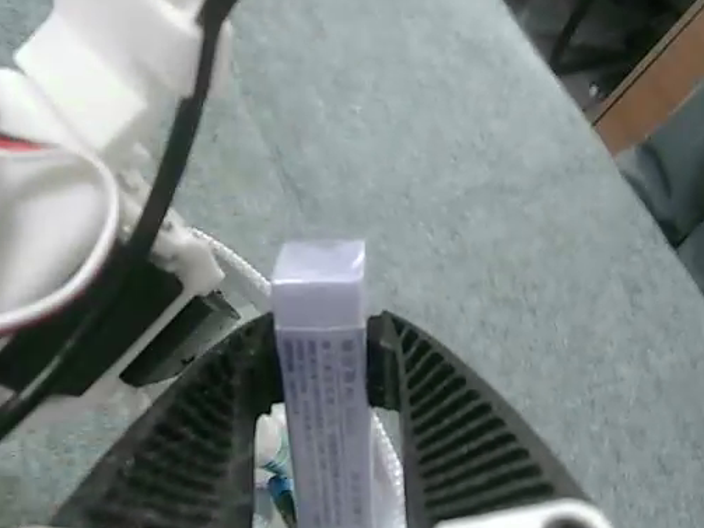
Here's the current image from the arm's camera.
(1) From the camera's point of view, is point (354, 235) or point (286, 338) farther away? Format: JSON
Solution: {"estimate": "point (354, 235)"}
(2) What distance is the small pale lilac box seen at (321, 395) from the camera at? Answer in mm. A rough figure will do. Format: JSON
Solution: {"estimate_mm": 136}
(3) Please give distance of point (637, 123) from point (356, 296). Answer in mm. A rough figure will do. Format: JSON
Solution: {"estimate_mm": 1314}
(4) What's the camera's distance to point (135, 94)? Answer in mm. A rough figure will do. Format: JSON
Solution: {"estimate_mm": 141}
(5) Quick one: point (559, 101) or point (368, 238), which is farther out from the camera? Format: JSON
Solution: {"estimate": "point (559, 101)"}
(6) So which is further, point (356, 296) or point (637, 123)? Format: JSON
Solution: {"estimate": "point (637, 123)"}
(7) I need the actual distance from the small pale lilac box seen at (321, 395) to point (286, 338), not the on-screen one. Answer in mm. A rough figure will do. Format: JSON
Solution: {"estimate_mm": 16}
(8) Could you work out the distance between point (559, 101) and point (354, 235)? Answer in mm. A rough figure will do. Format: JSON
Solution: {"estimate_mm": 255}
